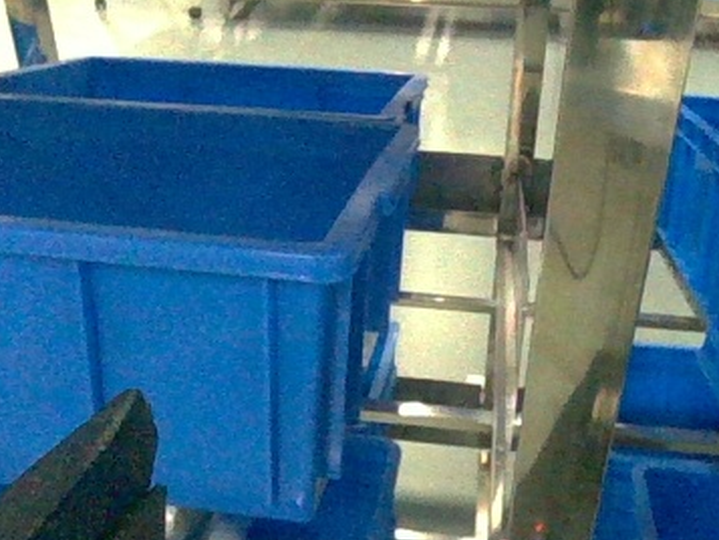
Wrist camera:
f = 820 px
gripper lateral delta to the blue tray seen at (31, 258): 209 mm to the left
the blue tray seen at (31, 258) forward separation from fingertips along the approach axis: 279 mm
